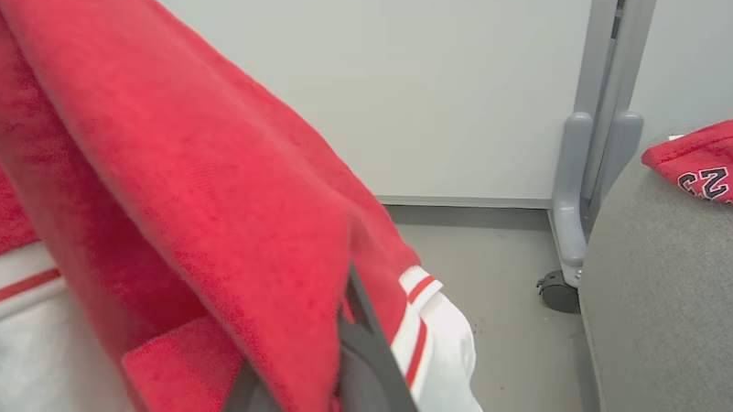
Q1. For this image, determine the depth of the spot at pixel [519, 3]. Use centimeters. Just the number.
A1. 67.3

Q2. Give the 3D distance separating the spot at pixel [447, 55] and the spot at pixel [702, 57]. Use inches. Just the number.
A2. 13.1

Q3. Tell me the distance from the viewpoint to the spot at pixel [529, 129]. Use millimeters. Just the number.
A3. 767

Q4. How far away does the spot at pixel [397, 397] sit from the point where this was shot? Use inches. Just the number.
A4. 2.7

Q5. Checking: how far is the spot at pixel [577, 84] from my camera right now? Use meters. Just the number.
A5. 0.718

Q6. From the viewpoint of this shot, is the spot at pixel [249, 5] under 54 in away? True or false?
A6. true

